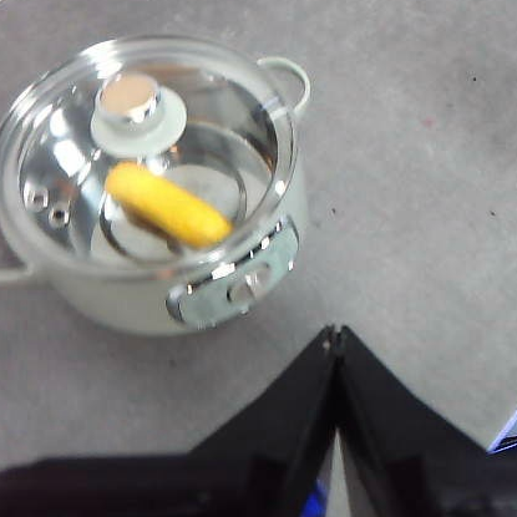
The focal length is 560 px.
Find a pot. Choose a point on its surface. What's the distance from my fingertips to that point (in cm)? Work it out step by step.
Where the fingertips would meet: at (335, 345), depth ≈ 13.3 cm
Pot: at (115, 299), depth ≈ 43.5 cm
Forward = object depth − fingertip depth = 43.5 − 13.3 = 30.2 cm
Right of the fingertips ≈ -16.9 cm
Down from the fingertips ≈ 2.6 cm
Straight-line distance = √(forward² + right² + down²) = √(30.2² + (-16.9)² + 2.6²) = 34.7 cm
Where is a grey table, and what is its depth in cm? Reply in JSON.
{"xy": [487, 181], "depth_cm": 61.4}
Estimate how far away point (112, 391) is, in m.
0.502
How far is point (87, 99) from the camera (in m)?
0.486
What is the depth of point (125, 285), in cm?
41.0
